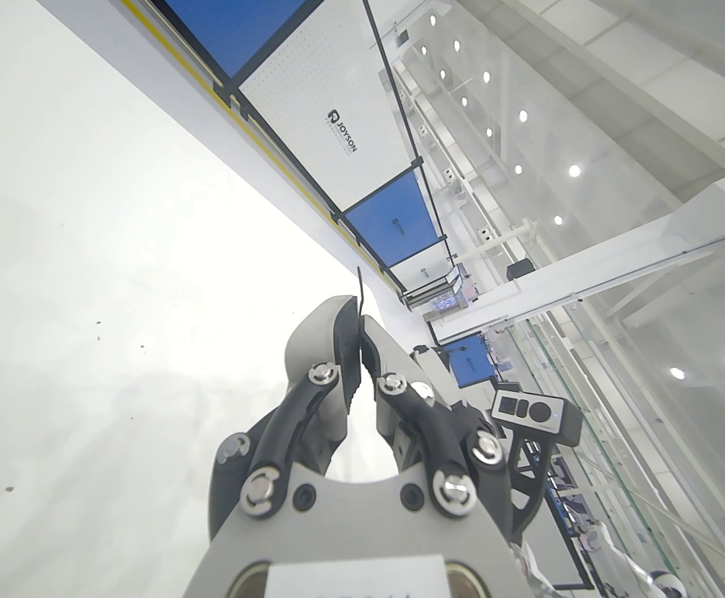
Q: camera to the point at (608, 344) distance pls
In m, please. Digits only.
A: 4.26
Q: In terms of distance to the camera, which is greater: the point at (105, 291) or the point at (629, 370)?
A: point at (629, 370)
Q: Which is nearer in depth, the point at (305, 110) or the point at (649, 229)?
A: point at (305, 110)
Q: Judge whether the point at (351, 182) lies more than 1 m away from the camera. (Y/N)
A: Y
